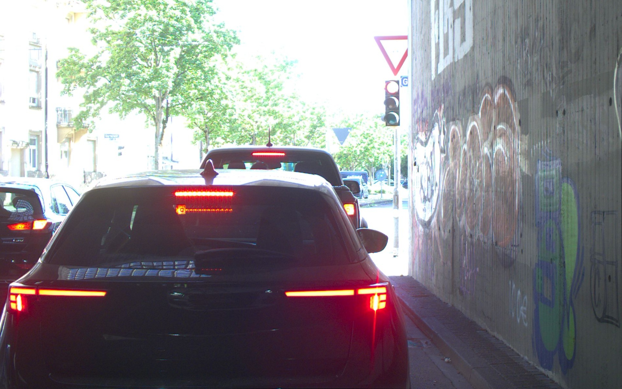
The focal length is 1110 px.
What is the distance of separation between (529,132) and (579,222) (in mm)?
1617

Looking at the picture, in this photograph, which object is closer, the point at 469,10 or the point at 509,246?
the point at 509,246

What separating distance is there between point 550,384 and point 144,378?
4.19m

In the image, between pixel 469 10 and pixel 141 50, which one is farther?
pixel 141 50

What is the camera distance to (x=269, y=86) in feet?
218

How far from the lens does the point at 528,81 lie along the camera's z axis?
8640 millimetres

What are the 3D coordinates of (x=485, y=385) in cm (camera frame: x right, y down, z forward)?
(128, 140, 802)

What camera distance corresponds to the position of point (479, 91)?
1079 cm

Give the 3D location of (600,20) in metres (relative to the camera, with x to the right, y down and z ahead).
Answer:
(1.75, -1.01, 6.64)

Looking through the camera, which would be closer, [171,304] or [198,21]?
[171,304]

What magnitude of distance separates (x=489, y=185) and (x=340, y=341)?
6.24 metres

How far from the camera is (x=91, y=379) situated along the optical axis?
4.31 meters

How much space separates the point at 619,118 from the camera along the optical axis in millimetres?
6212

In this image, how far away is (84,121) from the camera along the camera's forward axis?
58.1 meters

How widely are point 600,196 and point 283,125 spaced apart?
236 feet

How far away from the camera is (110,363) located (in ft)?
14.3

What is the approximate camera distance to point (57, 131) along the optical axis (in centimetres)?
6064

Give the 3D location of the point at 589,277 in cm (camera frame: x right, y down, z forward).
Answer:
(174, 54, 689)

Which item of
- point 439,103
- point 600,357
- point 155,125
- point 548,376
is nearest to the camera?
point 600,357

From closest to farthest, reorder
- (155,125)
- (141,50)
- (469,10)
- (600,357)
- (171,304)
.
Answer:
(171,304), (600,357), (469,10), (141,50), (155,125)

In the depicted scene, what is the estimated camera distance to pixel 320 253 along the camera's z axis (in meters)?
4.56

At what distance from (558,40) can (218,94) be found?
2109 inches

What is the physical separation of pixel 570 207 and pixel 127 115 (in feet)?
215
